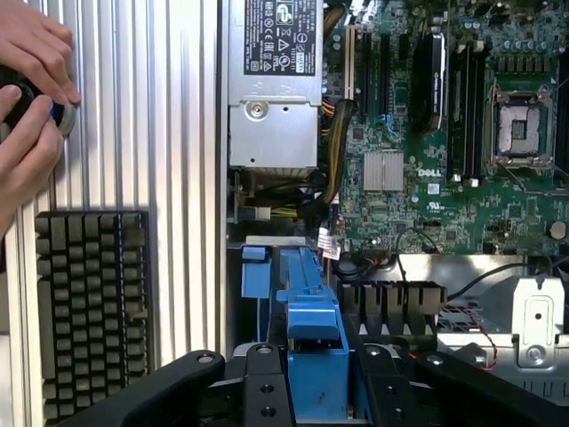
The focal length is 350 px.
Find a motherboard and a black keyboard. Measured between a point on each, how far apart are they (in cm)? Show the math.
Motherboard: at (457, 149), depth ≈ 38.0 cm
Black keyboard: at (93, 273), depth ≈ 39.4 cm
Difference in the image plane ≈ 42.8 cm
Depth difference = 39.4 - 38.0 = 1.4 cm
Straight-line distance = √(difference in the image plane² + depth difference²) = √(42.8² + 1.4²) = 42.8 cm
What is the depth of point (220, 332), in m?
0.254
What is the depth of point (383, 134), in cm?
39.7
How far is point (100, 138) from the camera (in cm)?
41.9
